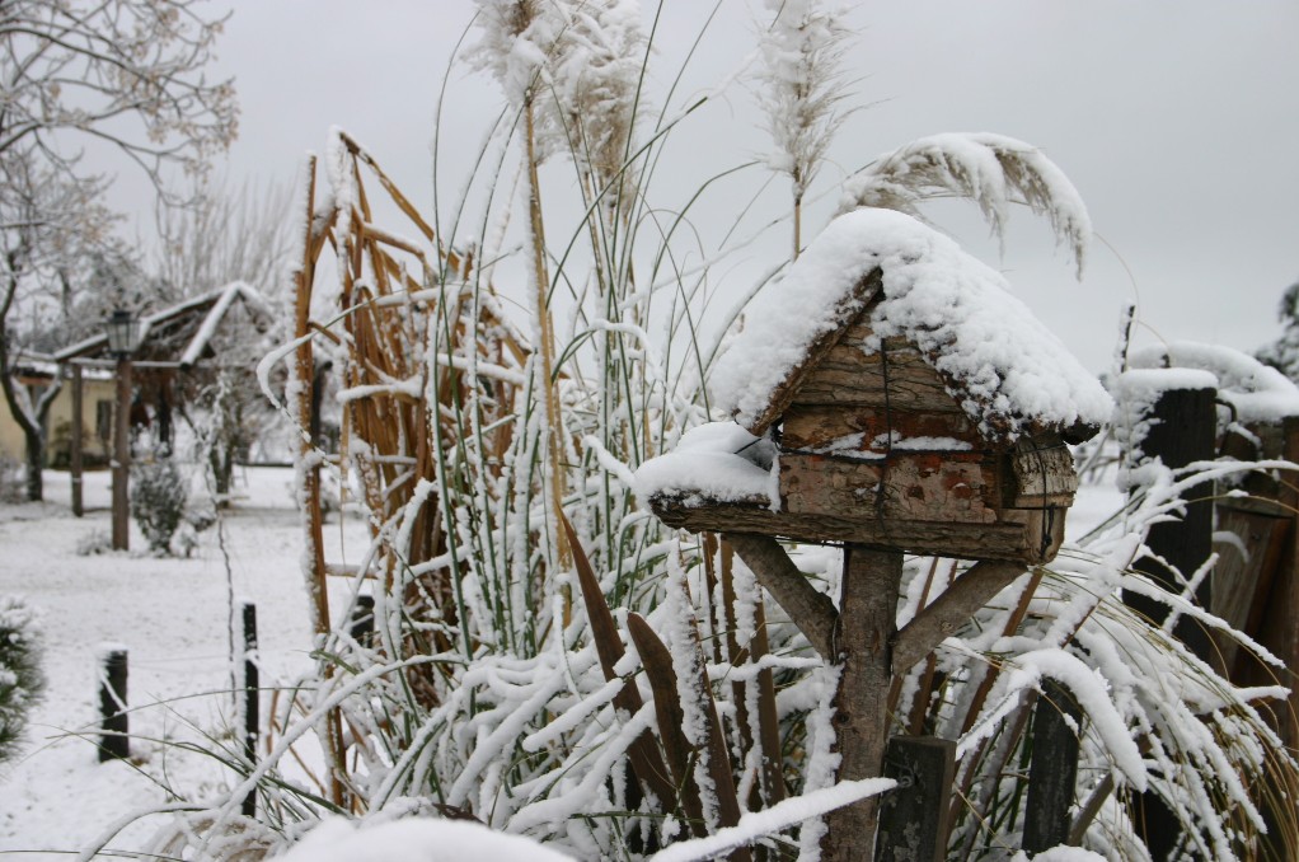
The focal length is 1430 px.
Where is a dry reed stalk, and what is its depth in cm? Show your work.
Position in the image: (314, 486)
Opposite edges: (309, 164), (336, 804)
Apparent size = √((336 - 309)² + (804 - 164)²) = 641 px
Physical size ≈ 98.2 cm
Depth = focal length × physical size / apparent size = 1430 × 98.2 / 641 = 219.1 cm
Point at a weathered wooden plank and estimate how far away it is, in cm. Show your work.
Position in the image: (876, 534)
Opposite edges: (653, 511), (1059, 542)
Apparent size = √((1059 - 653)² + (542 - 511)²) = 407 px
Physical size ≈ 34.5 cm
Depth = focal length × physical size / apparent size = 1430 × 34.5 / 407 = 121.2 cm
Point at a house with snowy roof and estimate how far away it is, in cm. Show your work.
Position in the image: (886, 408)
Opposite edges: (637, 474), (1101, 389)
Apparent size = √((1101 - 637)² + (474 - 389)²) = 472 px
Physical size ≈ 39.1 cm
Depth = focal length × physical size / apparent size = 1430 × 39.1 / 472 = 118.5 cm
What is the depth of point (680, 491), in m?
1.245
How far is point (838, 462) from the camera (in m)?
1.210
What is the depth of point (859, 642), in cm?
127.7
